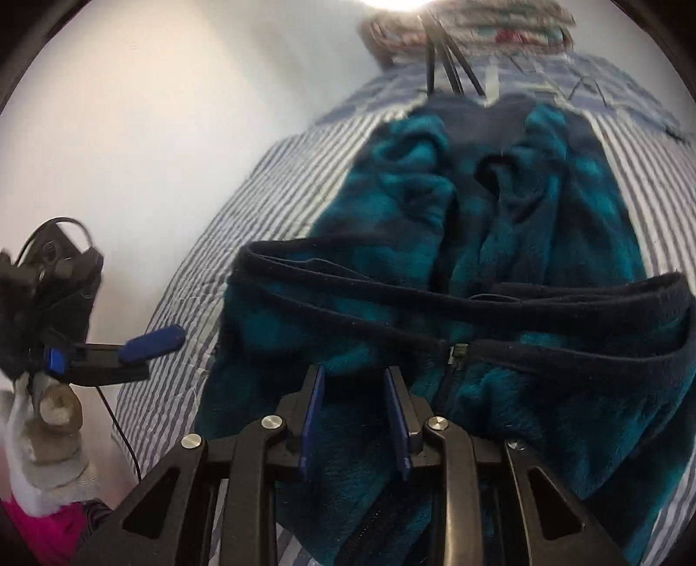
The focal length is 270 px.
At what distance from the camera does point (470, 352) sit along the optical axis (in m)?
0.12

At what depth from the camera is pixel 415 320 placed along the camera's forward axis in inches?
5.40

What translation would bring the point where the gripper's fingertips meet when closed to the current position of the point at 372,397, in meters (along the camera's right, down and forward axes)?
(0.010, 0.011, 0.000)

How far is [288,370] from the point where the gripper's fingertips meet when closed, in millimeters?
37

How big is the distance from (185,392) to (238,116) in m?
0.55

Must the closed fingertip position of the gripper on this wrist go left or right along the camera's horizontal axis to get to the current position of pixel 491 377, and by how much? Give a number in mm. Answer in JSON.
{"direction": "right", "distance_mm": 56}

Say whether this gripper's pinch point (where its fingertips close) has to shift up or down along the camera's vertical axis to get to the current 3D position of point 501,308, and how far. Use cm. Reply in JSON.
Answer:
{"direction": "up", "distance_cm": 3.3}

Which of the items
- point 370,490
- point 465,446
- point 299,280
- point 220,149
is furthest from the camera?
point 220,149

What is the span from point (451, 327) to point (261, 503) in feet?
0.38

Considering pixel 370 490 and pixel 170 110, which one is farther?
pixel 170 110

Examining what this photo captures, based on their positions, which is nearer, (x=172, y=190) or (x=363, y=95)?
(x=172, y=190)

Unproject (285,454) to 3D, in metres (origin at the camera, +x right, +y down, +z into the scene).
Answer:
(-0.018, 0.042, 0.065)

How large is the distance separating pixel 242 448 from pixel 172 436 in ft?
0.96

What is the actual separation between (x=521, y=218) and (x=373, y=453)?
0.16 meters

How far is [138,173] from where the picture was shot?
325 millimetres

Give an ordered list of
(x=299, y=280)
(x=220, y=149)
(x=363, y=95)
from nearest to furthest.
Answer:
(x=299, y=280) < (x=220, y=149) < (x=363, y=95)

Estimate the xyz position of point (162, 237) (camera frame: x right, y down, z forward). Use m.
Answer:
(-0.353, -0.121, 0.401)

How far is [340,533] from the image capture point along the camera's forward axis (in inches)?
3.74

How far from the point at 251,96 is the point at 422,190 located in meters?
0.55

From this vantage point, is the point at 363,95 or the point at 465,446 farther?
the point at 363,95

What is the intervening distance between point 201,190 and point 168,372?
0.35 metres

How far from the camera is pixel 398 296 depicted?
137 mm

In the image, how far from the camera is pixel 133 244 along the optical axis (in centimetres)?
35.5

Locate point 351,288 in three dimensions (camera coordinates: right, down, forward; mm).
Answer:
(0, -7, 142)

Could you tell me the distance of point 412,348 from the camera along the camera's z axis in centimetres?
12.8

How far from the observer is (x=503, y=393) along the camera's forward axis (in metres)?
0.09

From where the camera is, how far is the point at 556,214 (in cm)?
12.8
